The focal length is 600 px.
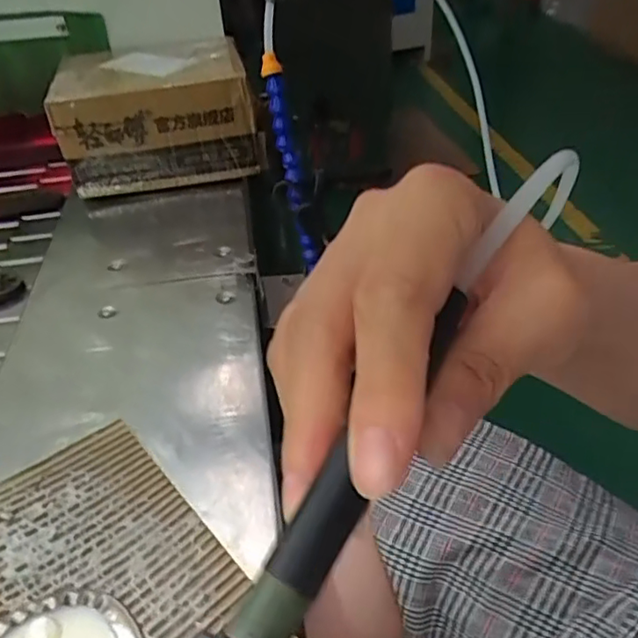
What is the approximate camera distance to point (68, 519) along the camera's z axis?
42.9 cm

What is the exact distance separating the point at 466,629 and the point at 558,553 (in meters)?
0.085

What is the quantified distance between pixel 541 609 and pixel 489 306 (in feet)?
1.091

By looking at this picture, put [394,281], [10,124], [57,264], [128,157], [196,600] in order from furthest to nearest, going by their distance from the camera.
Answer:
[10,124] > [128,157] > [57,264] > [196,600] > [394,281]

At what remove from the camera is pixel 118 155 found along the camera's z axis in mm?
788

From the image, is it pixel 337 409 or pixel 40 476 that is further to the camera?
pixel 40 476

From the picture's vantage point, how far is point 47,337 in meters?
0.609

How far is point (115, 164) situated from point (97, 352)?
12.62 inches

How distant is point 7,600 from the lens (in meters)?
0.382

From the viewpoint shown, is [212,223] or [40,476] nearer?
[40,476]

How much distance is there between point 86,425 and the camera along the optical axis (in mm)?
513

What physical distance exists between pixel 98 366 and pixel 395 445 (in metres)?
0.506

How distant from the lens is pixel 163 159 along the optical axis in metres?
0.808

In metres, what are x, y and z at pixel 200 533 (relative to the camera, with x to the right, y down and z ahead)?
(-0.080, 0.146, 0.411)

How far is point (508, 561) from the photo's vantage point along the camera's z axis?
0.422m

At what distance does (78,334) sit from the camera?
2.001 feet

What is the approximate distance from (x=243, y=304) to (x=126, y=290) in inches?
5.34

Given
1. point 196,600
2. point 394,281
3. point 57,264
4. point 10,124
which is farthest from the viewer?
point 10,124

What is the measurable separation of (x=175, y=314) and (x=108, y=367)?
0.089 m

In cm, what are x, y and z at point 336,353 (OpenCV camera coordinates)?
(0.4, 0.9, 15.1)

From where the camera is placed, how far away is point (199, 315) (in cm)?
62.9

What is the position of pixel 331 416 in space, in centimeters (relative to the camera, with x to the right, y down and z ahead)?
(0.3, 2.4, 14.9)

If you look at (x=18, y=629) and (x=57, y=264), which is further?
(x=57, y=264)
